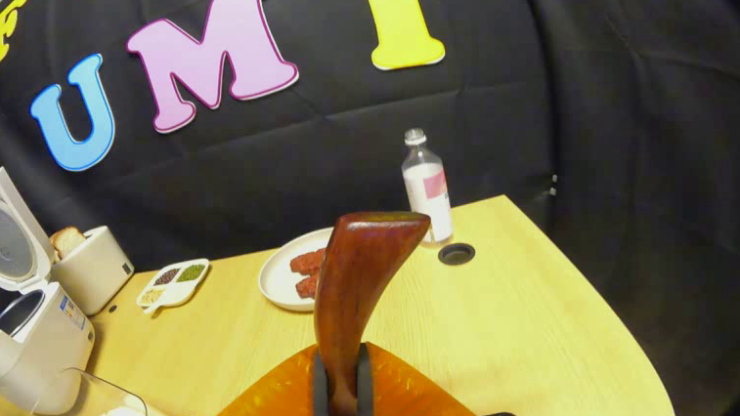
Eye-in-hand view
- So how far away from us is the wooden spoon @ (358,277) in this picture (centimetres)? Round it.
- The wooden spoon @ (358,277) sits about 10 cm away.
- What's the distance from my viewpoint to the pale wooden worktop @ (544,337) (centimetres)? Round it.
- About 26 cm.
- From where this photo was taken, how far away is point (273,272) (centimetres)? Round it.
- 49 cm.
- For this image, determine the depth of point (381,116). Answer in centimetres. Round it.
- 61 cm or so.
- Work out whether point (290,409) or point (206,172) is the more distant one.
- Point (206,172) is more distant.
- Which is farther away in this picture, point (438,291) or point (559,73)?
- Looks like point (559,73).
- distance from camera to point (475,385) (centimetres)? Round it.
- It's roughly 23 cm from the lens.
